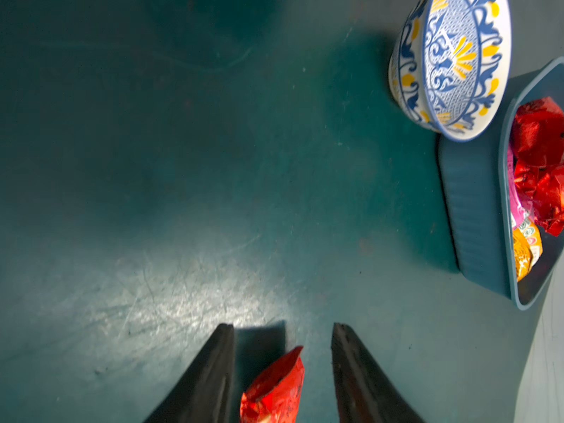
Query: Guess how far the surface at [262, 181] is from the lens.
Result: I'd estimate 17.0 cm.
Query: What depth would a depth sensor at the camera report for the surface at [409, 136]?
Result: About 23.3 cm from the camera.
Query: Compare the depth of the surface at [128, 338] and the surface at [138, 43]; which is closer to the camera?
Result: The surface at [138, 43], I think.
